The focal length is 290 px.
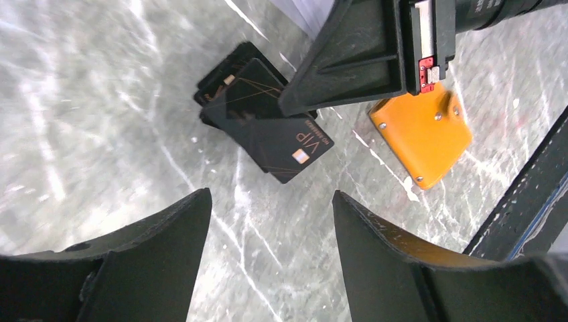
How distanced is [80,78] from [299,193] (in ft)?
0.627

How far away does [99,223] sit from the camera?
21.7cm

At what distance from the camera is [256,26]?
9.21 inches

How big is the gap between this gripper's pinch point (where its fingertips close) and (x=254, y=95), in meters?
0.087

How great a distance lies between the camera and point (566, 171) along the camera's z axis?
38.7 centimetres

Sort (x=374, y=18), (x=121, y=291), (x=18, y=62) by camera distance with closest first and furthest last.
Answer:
(x=121, y=291)
(x=374, y=18)
(x=18, y=62)

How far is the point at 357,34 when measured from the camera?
17.1 centimetres

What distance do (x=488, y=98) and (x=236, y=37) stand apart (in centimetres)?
29.0

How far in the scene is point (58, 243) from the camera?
0.210 meters

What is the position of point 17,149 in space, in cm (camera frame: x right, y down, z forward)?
(-18.1, -0.9, 19.4)

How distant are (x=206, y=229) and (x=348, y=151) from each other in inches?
6.81

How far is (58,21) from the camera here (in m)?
0.192

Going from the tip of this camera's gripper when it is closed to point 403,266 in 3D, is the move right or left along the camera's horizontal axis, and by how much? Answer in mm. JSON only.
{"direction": "right", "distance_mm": 33}

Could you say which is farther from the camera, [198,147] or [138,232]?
[198,147]

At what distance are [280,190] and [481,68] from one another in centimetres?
26.3

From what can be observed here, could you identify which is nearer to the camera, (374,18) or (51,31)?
(374,18)

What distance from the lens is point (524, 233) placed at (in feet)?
1.235

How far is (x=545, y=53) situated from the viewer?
34.5cm

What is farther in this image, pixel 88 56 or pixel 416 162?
pixel 416 162

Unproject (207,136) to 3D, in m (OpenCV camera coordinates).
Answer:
(-0.061, -0.021, 0.233)

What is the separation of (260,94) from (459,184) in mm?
262

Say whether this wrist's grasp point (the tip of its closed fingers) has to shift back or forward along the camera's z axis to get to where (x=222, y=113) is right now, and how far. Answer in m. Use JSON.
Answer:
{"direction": "forward", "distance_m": 0.061}

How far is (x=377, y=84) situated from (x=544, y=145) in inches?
13.21

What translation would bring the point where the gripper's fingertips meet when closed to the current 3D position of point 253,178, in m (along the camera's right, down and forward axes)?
(-0.020, -0.004, 0.101)

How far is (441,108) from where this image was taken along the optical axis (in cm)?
28.9

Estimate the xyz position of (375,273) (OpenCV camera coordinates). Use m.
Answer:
(0.027, 0.032, 0.083)

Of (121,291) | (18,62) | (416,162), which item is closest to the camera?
(121,291)
